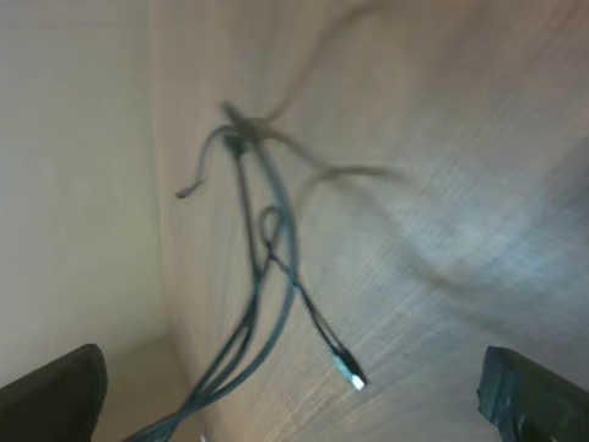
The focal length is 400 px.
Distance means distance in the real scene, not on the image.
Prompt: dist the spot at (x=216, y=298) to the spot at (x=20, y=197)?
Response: That's roughly 0.289 m.

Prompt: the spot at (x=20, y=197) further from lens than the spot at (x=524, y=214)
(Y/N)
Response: Y

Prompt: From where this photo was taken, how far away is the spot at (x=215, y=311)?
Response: 0.504 m.

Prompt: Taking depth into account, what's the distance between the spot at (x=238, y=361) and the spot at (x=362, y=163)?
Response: I get 0.363 m.

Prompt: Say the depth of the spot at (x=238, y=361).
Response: Somewhere near 0.473 m.

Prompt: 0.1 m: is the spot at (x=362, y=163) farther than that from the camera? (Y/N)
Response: Y

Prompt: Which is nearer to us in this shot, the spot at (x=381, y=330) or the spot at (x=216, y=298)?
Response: It looks like the spot at (x=381, y=330) is nearer.

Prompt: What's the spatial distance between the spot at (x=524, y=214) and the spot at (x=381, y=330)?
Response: It comes to 0.104 m.

